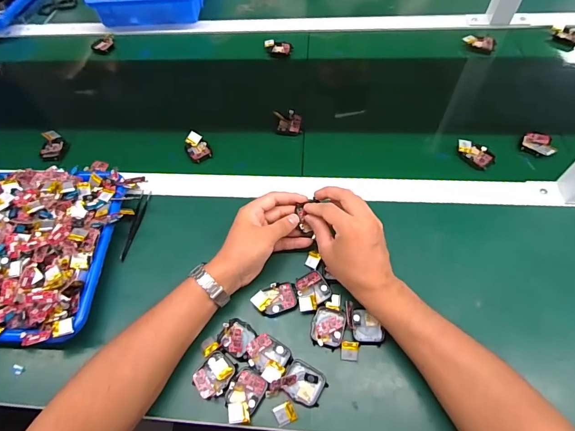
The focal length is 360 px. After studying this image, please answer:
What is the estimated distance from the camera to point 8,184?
1.610ft

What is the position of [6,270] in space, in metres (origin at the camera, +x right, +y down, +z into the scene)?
(-0.332, 0.064, 0.414)

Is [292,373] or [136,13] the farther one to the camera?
[136,13]

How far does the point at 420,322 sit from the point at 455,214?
7.76 inches

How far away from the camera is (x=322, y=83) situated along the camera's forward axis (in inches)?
42.88

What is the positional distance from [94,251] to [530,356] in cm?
53.8

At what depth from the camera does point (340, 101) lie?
3.681ft

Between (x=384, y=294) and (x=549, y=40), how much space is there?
25.87 inches

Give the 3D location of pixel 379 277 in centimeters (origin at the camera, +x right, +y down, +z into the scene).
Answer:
(10.1, 6.9, 39.9)

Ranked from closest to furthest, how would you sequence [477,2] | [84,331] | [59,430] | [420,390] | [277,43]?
[59,430]
[420,390]
[84,331]
[277,43]
[477,2]

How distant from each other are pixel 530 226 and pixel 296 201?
0.317 m

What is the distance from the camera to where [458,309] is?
1.457ft

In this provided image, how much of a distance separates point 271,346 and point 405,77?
2.965 feet

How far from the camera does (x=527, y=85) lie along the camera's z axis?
29.81 inches

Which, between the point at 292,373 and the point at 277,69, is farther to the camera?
the point at 277,69

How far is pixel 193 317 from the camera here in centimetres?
40.0

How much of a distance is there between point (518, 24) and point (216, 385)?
0.836 meters

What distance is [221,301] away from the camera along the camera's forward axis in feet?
1.370

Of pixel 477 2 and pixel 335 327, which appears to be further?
pixel 477 2

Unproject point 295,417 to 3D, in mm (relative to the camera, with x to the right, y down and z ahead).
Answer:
(8, 214, 382)

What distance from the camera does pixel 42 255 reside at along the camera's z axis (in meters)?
0.434

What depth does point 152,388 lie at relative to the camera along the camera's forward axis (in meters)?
0.376

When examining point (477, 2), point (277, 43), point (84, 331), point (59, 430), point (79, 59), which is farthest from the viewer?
point (79, 59)
